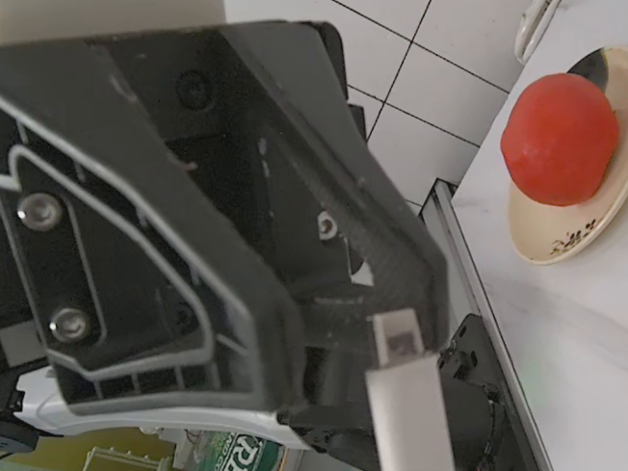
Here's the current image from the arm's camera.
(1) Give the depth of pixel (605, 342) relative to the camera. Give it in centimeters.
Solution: Roughly 37.0 centimeters.
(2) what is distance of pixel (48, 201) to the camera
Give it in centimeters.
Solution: 12.1 centimeters, roughly.
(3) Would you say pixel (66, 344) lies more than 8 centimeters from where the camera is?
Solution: Yes
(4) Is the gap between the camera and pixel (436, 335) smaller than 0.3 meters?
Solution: Yes
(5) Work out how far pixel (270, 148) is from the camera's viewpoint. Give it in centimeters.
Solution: Looks like 13.2 centimeters.
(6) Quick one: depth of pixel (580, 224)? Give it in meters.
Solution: That's 0.428 meters.
